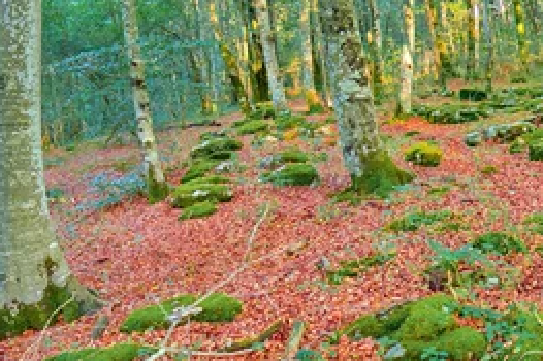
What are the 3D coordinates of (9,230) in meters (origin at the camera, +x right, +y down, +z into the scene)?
(-2.71, 0.51, 6.62)

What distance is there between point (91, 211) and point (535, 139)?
8.23m

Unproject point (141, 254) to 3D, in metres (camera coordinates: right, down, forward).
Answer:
(-1.86, 1.06, 9.33)

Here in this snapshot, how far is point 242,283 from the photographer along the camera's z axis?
7.23 metres

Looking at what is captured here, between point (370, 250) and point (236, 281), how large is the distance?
1468 millimetres

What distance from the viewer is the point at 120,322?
658cm

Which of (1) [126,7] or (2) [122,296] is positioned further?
(1) [126,7]

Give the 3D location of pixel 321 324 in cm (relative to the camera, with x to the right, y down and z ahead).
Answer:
(40, 123, 578)

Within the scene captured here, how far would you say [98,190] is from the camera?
14.4m

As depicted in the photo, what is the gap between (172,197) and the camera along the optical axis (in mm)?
12289

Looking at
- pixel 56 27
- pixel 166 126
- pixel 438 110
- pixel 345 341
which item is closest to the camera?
pixel 345 341

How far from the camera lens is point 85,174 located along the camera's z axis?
57.9 ft

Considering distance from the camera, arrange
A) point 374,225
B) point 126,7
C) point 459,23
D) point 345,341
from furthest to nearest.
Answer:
point 459,23 → point 126,7 → point 374,225 → point 345,341

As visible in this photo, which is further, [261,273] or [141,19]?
[141,19]

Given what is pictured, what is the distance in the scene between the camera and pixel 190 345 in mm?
5737

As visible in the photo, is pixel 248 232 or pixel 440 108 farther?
pixel 440 108

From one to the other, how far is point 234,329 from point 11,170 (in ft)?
9.13

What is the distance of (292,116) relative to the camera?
1813 centimetres

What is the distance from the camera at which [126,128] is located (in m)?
22.4

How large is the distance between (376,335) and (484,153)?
795 centimetres

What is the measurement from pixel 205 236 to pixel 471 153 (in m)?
5.49

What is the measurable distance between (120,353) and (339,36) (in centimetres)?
563

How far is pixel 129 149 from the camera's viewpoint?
21.5 m
